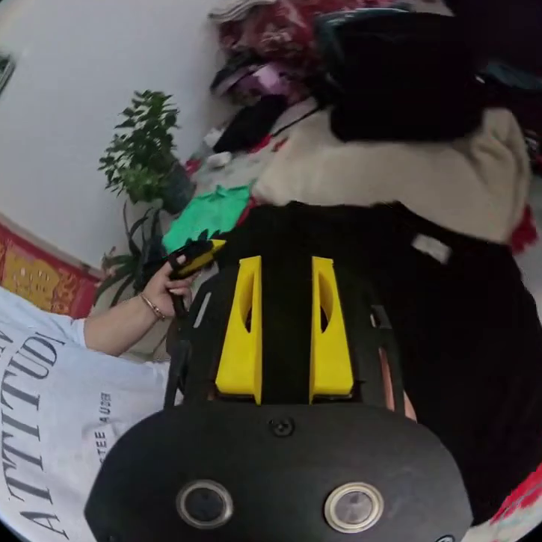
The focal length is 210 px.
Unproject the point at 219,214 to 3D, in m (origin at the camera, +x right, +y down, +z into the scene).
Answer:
(-0.139, -0.151, 0.543)

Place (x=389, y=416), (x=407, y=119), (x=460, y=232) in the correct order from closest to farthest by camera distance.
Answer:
(x=389, y=416) → (x=460, y=232) → (x=407, y=119)

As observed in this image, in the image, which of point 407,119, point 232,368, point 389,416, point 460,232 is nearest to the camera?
point 389,416

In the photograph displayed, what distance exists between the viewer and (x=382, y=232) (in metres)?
0.252

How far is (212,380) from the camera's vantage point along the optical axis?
6.2 cm

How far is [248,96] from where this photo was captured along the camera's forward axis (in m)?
0.722

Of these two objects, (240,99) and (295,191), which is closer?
(295,191)

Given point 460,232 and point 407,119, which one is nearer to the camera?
point 460,232

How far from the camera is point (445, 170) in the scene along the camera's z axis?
230mm

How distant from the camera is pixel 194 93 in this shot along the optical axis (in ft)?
2.524

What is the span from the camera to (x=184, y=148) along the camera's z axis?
920mm

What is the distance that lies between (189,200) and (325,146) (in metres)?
0.514

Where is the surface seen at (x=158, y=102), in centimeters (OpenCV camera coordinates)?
(-34.3, -50.0, 45.8)

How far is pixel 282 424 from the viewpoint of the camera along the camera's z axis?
47mm

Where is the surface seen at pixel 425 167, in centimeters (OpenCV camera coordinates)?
(24.0, -16.0, 25.0)

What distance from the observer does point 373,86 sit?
0.866 ft

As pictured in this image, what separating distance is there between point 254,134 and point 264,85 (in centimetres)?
24.7

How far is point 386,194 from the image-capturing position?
275mm

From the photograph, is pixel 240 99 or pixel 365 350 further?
pixel 240 99

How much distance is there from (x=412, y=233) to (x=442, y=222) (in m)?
0.046

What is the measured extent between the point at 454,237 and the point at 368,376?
0.804 feet

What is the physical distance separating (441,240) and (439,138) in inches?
8.07

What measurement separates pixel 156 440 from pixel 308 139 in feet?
1.773
